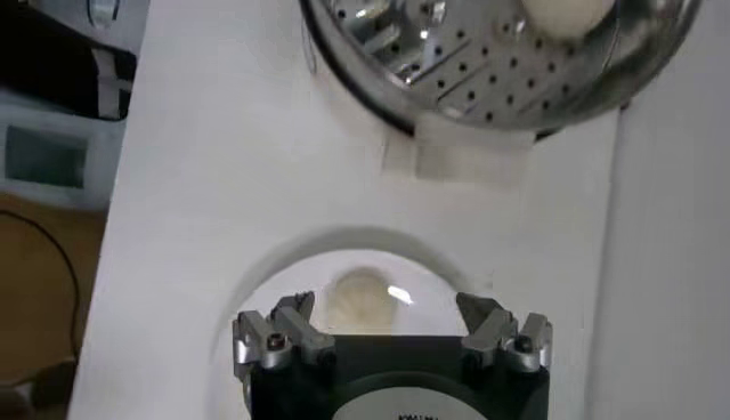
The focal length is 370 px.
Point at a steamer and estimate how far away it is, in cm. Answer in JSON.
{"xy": [456, 80], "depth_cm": 30.9}
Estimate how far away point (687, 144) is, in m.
0.504
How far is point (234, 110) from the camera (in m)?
0.424
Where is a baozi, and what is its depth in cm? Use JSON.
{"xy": [359, 300], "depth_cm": 43.1}
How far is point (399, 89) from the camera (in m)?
0.235
